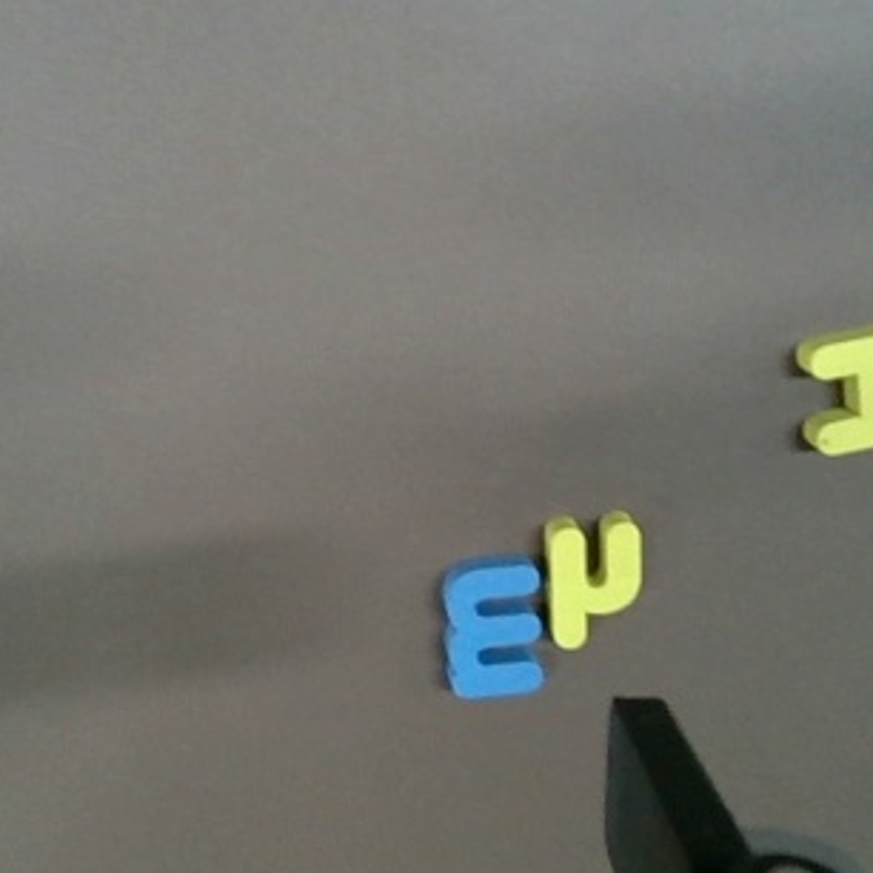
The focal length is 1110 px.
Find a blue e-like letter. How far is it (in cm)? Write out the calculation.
Location: (494, 626)
Endpoints: (491, 557), (495, 697)
Span in pixels = √((495 − 491)² + (697 − 557)²) = 140 px
Actual span ≈ 3.8 cm
Distance from the camera = focal length × actual span / span in pixels = 1110 × 3.8 / 140 = 30.1 cm
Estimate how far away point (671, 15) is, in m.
0.259
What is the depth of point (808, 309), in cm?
27.8
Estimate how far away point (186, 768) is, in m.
0.295
